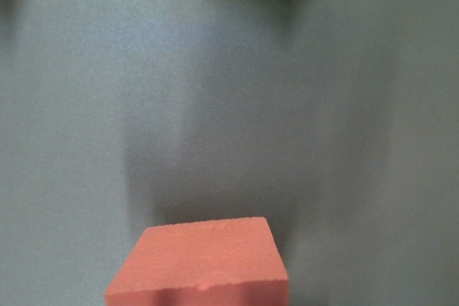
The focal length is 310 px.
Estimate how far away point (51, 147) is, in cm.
16.4
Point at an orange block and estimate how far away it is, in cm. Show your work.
Pixel: (197, 295)
Edges: (105, 295), (287, 295)
Apparent span = 287 - 105 = 182 px
True span ~ 5.7 cm
Distance = focal length * true span / apparent span = 310 * 5.7 / 182 = 9.7 cm
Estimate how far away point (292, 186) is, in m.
0.178
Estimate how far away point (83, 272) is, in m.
0.174
